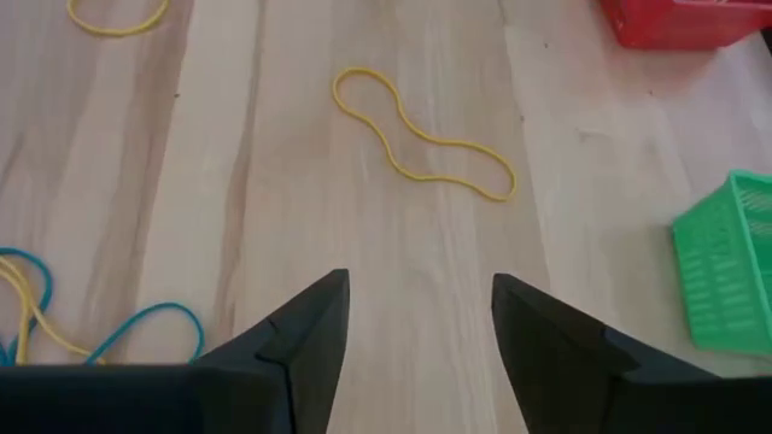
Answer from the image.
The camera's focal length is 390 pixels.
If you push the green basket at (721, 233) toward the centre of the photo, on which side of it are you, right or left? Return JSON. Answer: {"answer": "right"}
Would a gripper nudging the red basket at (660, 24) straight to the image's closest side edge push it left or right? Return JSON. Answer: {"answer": "right"}
